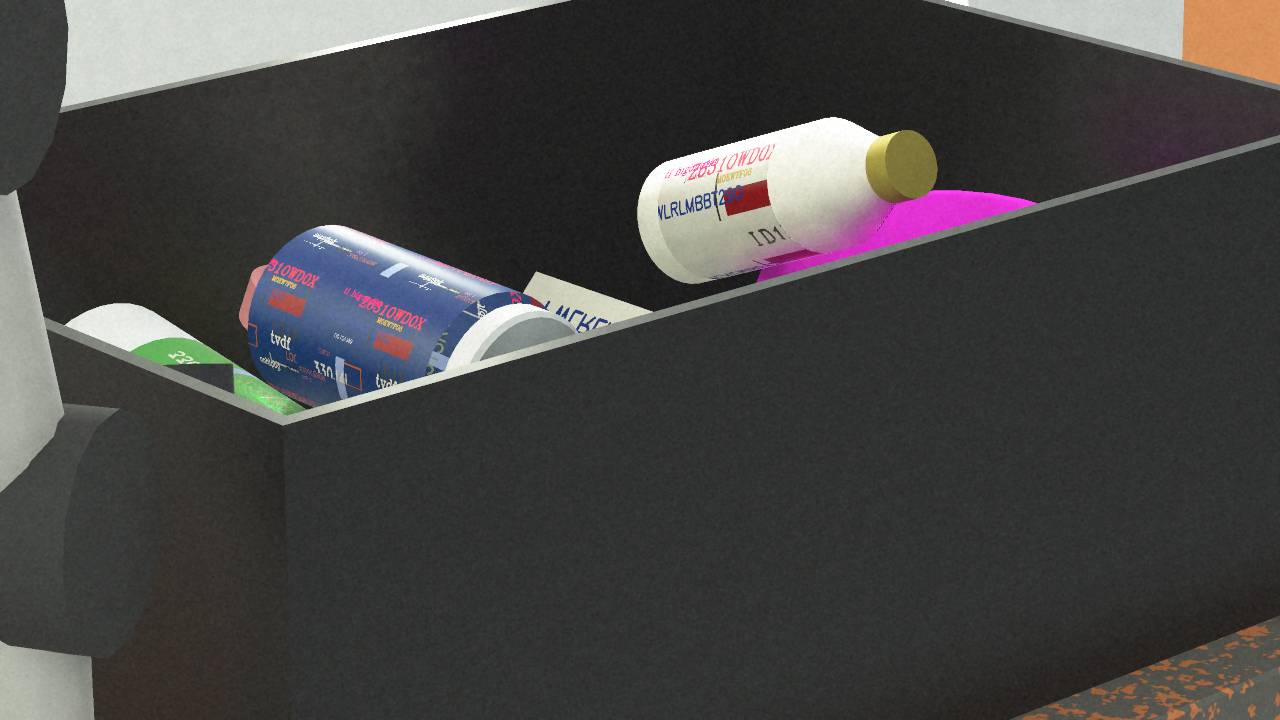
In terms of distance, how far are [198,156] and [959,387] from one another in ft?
1.325

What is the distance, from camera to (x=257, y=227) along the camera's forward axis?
2032 millimetres

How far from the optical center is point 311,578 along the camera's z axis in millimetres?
1580

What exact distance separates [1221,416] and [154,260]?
18.97 inches

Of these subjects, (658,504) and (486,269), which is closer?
(658,504)

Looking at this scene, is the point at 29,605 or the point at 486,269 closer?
the point at 29,605

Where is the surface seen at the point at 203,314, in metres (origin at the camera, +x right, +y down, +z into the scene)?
(-0.199, -0.021, 2.023)

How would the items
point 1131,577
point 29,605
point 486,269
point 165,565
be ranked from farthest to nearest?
1. point 486,269
2. point 1131,577
3. point 165,565
4. point 29,605

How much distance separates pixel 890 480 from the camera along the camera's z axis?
1772 mm

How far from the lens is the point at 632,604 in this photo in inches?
66.59

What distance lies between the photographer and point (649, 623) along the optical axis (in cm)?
170.0

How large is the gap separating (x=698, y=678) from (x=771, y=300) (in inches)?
5.94

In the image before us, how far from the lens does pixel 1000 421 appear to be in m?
1.808

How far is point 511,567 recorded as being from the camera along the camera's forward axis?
1.644 metres

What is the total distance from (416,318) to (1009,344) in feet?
0.864

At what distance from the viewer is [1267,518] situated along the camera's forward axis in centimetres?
194.1

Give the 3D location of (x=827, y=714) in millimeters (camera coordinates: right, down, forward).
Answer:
(75, 142, 1780)

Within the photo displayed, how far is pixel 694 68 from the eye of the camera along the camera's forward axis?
7.192ft

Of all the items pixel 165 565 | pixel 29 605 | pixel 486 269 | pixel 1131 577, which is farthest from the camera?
pixel 486 269

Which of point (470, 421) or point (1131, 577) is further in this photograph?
point (1131, 577)

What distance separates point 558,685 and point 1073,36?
522mm

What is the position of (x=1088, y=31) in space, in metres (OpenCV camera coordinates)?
(0.583, -0.427, 5.768)

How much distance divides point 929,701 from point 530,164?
1.404 ft
